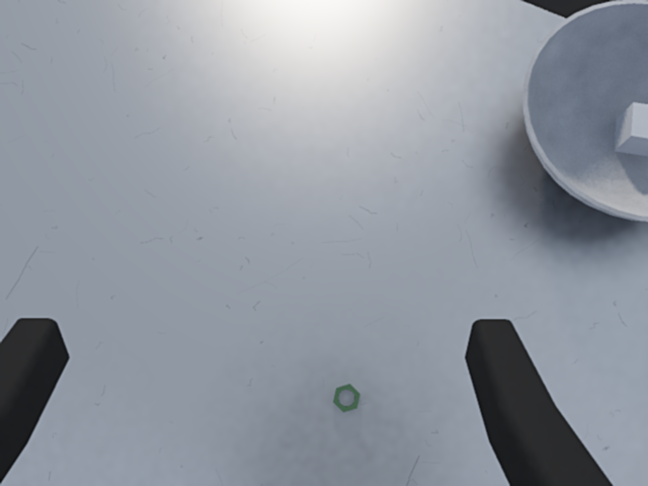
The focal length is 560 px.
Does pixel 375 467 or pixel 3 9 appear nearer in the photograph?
pixel 375 467

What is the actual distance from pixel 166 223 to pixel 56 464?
0.575 feet

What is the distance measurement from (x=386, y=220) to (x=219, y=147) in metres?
0.14

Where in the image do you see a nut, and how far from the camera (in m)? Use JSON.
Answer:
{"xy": [337, 398], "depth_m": 0.363}

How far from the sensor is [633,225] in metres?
0.39

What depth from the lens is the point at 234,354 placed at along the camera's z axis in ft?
1.25

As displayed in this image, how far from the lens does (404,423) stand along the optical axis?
0.36m

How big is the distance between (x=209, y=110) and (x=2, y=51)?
0.18 metres

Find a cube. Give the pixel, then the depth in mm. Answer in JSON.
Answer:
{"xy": [633, 131], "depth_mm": 380}

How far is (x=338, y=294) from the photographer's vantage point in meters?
0.39

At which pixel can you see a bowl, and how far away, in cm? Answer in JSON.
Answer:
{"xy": [590, 103], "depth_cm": 41.3}

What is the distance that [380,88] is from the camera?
428 mm

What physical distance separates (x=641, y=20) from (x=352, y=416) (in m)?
0.34

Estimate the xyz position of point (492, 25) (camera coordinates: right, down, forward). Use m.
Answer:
(0.132, -0.170, 0.438)

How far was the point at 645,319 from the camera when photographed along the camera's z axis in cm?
37.6

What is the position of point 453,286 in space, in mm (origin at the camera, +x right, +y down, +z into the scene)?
(89, 30, 387)

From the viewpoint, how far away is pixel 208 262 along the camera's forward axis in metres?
0.40

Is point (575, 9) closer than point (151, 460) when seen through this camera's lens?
No

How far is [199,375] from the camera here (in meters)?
0.38
